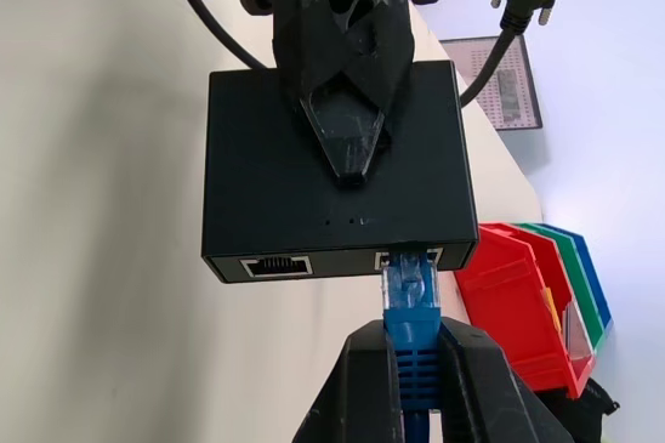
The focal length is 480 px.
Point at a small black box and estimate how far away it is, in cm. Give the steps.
Position in the image: (280, 221)
Edge pixels: (205, 178), (468, 163)
Size in pixels = sqrt((468 - 205)^2 + (178 - 163)^2) = 263 px
Physical size ≈ 6.0 cm
Distance = focal length * physical size / size in pixels = 480 * 6.0 / 263 = 11.0 cm
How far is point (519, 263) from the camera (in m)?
0.453
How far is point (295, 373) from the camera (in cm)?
26.4
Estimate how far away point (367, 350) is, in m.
0.078
